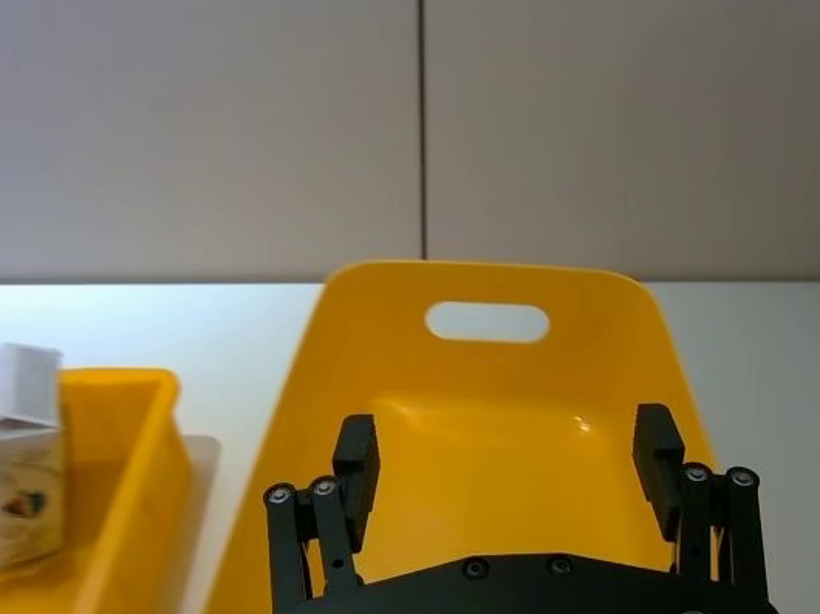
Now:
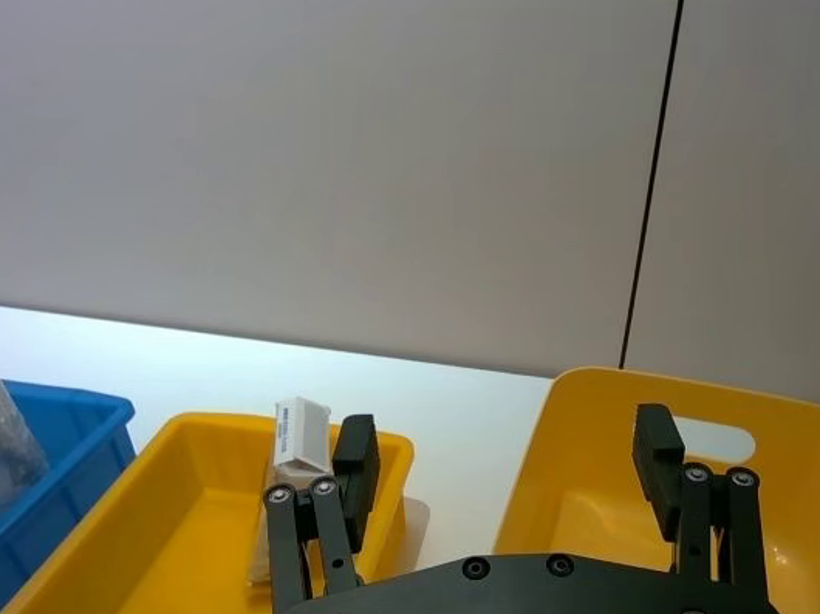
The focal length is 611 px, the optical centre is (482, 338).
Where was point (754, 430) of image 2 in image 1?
[547, 307]
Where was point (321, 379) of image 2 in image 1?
[77, 317]
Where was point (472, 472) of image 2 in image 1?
[268, 394]
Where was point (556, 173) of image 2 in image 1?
[311, 44]
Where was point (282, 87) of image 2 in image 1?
out of view
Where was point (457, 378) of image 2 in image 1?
[245, 294]
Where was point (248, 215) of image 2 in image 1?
out of view
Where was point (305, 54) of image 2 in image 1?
out of view
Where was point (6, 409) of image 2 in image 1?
out of view
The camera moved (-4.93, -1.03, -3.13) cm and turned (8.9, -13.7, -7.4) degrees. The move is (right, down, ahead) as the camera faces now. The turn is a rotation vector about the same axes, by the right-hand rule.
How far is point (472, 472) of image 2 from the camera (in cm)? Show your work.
Same point in image 1: (268, 394)
Lens distortion: small
Corrected for the turn = (268, 394) rotated by (-8.9, 13.7, 7.4) degrees = (408, 468)
Disparity in x = 408 - 472 = -64 px
Pixels from centre = 408 - 482 = -74 px
Depth = (focal length × move right - pixels from centre × move ahead) / disparity = (611 × (-4.93) - (-74) × (-3.13)) / (-64) = (-3012.23 - 231.62) / (-64) = -3243.85 / (-64) = 50.7 cm
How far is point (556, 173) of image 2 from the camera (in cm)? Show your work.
Same point in image 1: (311, 44)
Lens distortion: small
Corrected for the turn = (311, 44) rotated by (-8.9, 13.7, 7.4) degrees = (496, 152)
Disparity in x = 496 - 556 = -60 px
Pixels from centre = 496 - 482 = 14 px
Depth = (focal length × move right - pixels from centre × move ahead) / disparity = (611 × (-4.93) - 14 × (-3.13)) / (-60) = (-3012.23 - (-43.82)) / (-60) = -2968.41 / (-60) = 49.5 cm
